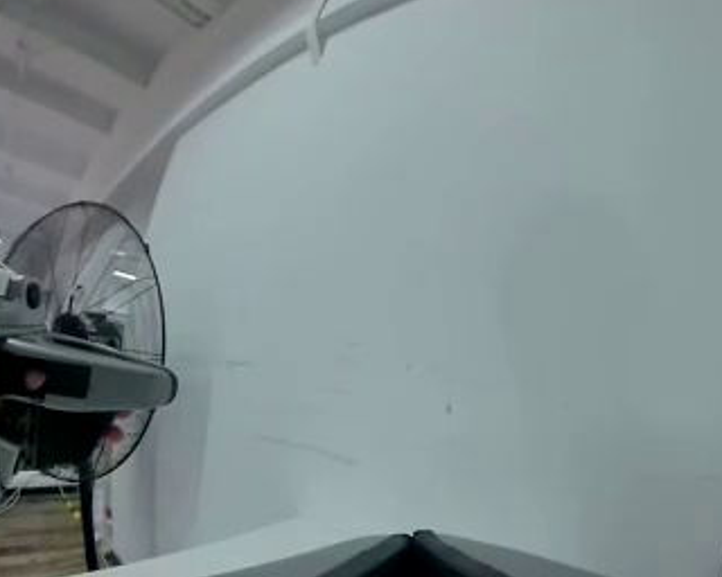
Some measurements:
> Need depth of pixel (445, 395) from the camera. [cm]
The depth is 48.2 cm.
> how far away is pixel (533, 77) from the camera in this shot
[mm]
The depth is 561 mm.
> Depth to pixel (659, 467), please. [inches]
11.0 in.
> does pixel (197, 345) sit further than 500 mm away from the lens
yes
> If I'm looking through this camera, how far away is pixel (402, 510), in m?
The camera is 0.462 m from pixel (402, 510).
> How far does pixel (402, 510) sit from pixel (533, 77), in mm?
Approximately 806 mm.
